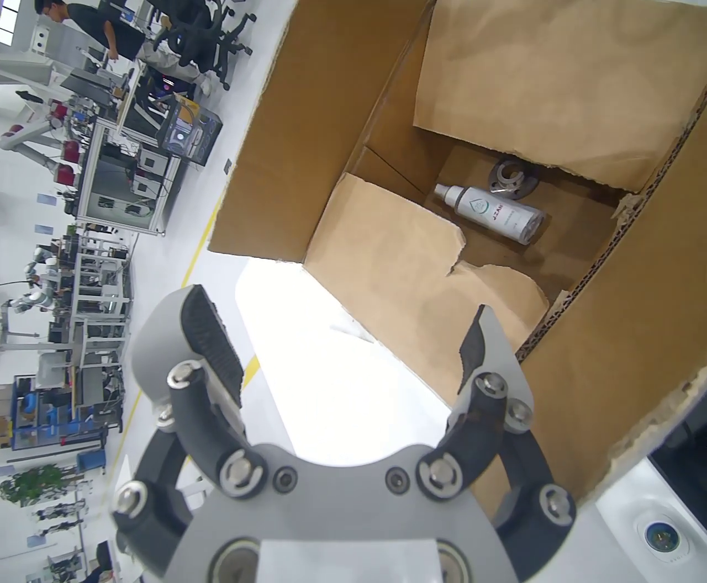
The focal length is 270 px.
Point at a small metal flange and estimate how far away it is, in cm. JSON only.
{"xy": [510, 176], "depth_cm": 31.6}
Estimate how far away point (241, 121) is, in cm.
219.5
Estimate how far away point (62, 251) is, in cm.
423.8
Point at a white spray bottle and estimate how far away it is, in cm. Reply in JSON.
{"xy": [489, 213], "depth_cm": 30.3}
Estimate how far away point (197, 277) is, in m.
2.493
